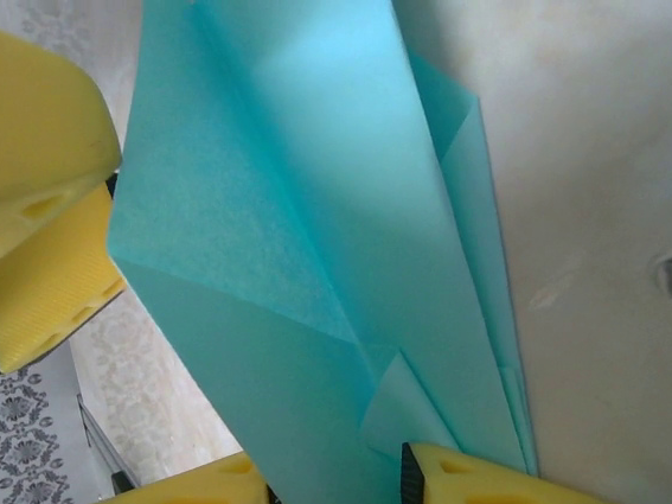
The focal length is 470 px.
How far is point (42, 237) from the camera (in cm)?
12.1
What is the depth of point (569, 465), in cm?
7.2
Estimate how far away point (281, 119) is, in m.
0.089
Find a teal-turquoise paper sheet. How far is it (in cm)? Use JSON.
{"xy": [304, 236], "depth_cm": 9.2}
